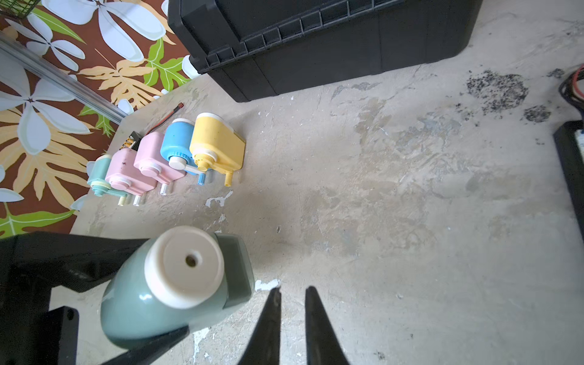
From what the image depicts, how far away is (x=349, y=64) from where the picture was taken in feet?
0.99

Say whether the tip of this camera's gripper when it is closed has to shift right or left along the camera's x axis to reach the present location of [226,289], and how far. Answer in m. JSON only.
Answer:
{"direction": "left", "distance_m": 0.046}

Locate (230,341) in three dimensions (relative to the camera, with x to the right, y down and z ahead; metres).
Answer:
(-0.074, 0.184, 0.254)

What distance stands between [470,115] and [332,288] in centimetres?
23.7

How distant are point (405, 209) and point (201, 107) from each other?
1.638ft

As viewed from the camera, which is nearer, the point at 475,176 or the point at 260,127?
the point at 475,176

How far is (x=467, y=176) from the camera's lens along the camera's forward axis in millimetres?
210

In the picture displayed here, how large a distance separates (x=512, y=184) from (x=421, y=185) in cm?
7.2

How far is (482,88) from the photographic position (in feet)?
0.77

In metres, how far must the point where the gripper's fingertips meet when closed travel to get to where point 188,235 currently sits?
0.08

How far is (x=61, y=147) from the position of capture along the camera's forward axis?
634 mm

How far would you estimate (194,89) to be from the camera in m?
0.58

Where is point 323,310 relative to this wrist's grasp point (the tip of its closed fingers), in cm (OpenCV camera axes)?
(1.2, -0.6, -1.8)

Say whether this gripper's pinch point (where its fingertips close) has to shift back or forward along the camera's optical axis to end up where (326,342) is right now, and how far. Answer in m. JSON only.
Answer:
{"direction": "back", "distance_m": 0.031}

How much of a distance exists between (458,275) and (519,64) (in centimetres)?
23.2

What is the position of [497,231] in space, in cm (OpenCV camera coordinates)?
(18.6, 4.1, 18.4)

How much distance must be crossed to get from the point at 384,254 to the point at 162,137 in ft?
1.39

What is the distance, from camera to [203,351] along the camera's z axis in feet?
0.87

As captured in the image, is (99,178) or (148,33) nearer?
(99,178)

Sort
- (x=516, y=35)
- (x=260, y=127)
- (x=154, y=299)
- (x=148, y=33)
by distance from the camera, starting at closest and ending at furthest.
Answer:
(x=154, y=299) → (x=516, y=35) → (x=260, y=127) → (x=148, y=33)

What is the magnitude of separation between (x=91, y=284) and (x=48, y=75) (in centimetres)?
82.0

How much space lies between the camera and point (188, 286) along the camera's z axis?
0.12 meters

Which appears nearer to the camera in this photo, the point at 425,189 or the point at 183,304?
the point at 183,304

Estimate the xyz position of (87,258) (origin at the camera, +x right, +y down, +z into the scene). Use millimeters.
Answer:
(-149, 52, 150)

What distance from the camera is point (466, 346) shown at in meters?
0.17

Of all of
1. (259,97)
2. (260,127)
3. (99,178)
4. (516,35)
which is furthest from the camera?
(99,178)

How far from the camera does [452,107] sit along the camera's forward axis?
243mm
